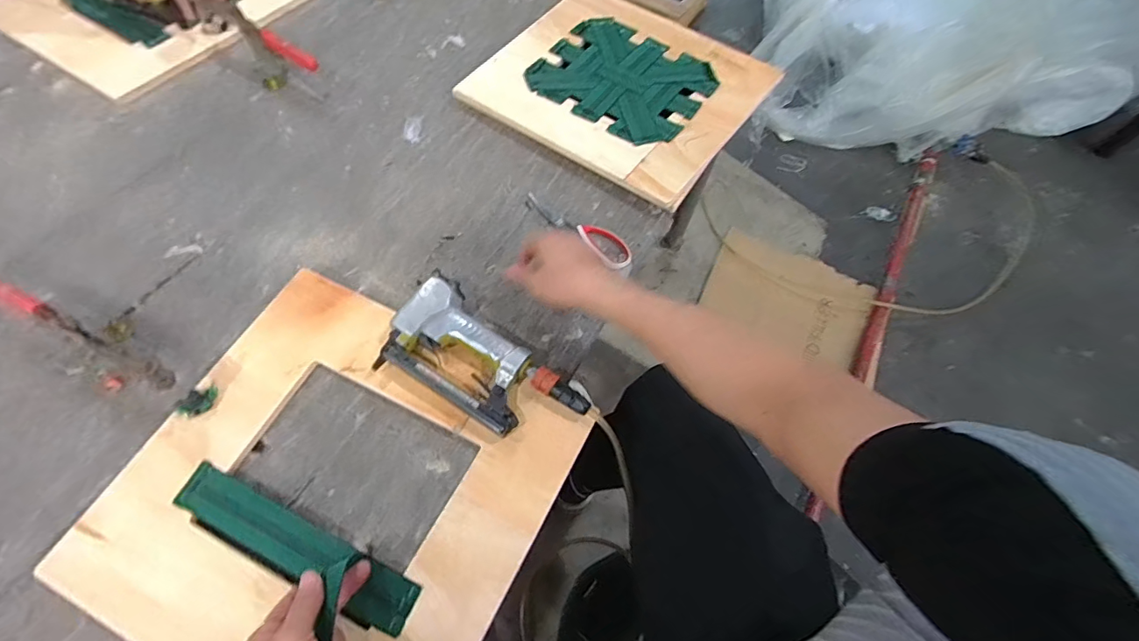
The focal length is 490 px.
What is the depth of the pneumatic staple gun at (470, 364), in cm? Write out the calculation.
Edges: (427, 278), (585, 414)
Actual span ≈ 25.2 cm
Span in the image = √((585 − 427)² + (414 − 278)²) = 208 px
Depth = focal length × actual span / span in the image = 490 × 25.2 / 208 = 59.4 cm
